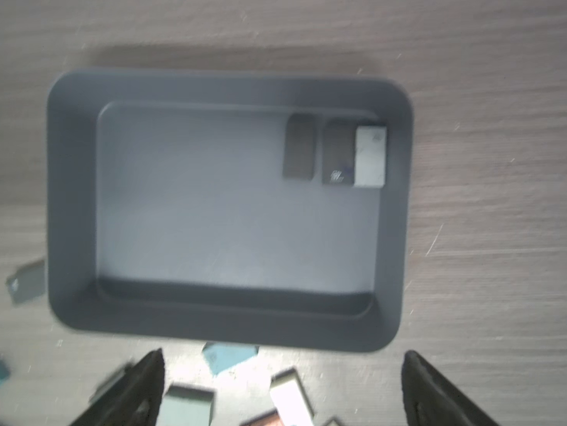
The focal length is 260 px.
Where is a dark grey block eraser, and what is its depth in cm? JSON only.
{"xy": [298, 165], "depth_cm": 22.3}
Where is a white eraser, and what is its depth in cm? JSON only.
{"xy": [371, 138], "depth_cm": 21.2}
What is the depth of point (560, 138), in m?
0.21
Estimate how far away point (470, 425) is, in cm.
6.1
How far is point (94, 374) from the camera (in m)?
0.25
